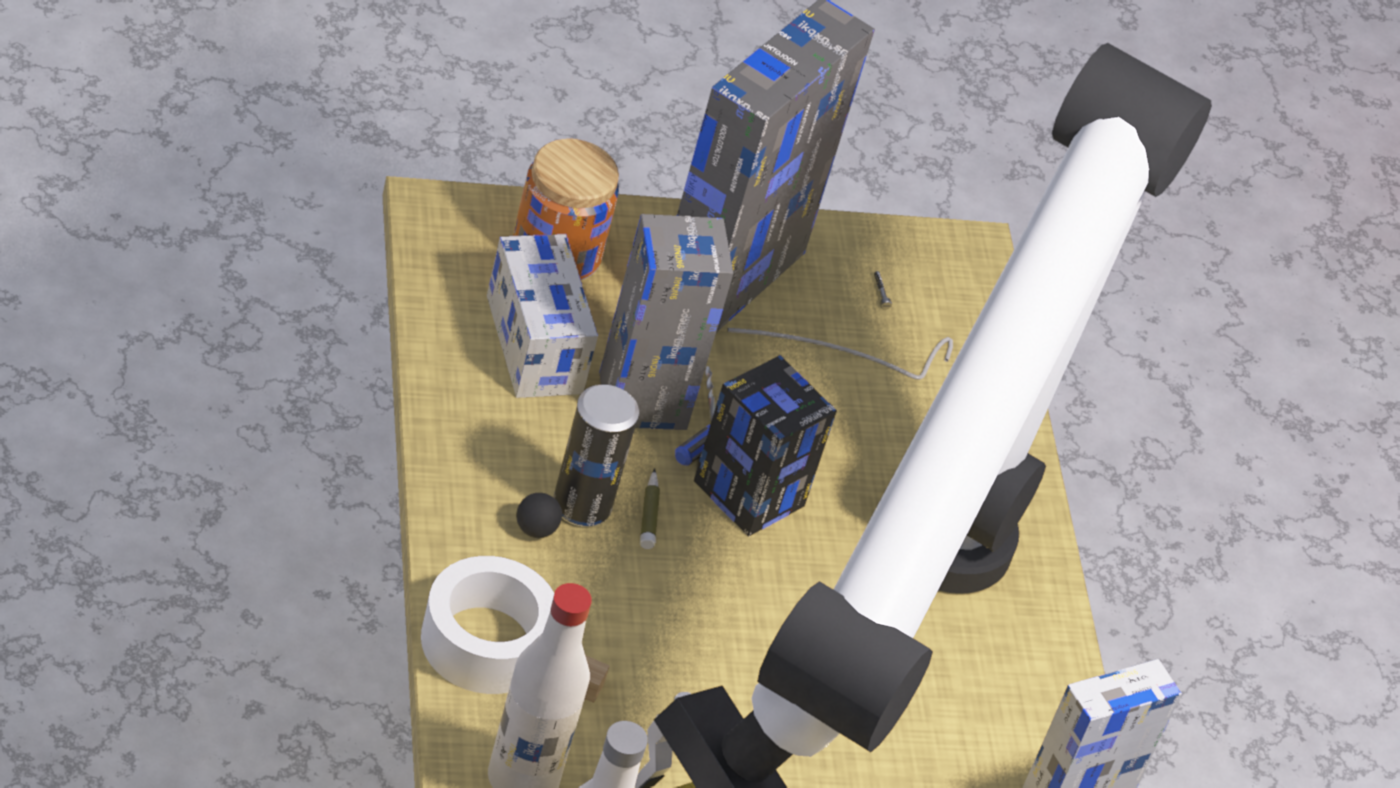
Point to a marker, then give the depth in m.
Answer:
[650, 513], 3.223 m

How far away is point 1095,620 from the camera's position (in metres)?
4.13

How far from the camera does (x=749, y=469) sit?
320.3 centimetres

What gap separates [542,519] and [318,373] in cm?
102.9

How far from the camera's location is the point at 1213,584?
4.20m

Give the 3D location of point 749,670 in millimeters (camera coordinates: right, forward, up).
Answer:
(42, 3142, -236)

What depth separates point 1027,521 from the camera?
3325 millimetres

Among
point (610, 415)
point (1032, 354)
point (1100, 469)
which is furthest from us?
point (1100, 469)

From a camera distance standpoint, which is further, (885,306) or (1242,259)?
(1242,259)

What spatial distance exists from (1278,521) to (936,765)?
127.9cm

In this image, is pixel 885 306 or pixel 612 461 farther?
pixel 885 306

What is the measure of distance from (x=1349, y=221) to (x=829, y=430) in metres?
1.65

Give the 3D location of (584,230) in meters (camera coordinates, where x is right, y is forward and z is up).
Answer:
(-0.105, 3.358, 0.149)

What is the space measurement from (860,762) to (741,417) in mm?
318

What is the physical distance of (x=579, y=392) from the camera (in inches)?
130.63

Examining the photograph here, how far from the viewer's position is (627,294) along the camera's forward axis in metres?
3.24

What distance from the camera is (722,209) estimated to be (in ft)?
10.74

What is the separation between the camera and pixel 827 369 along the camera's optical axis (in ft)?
11.17
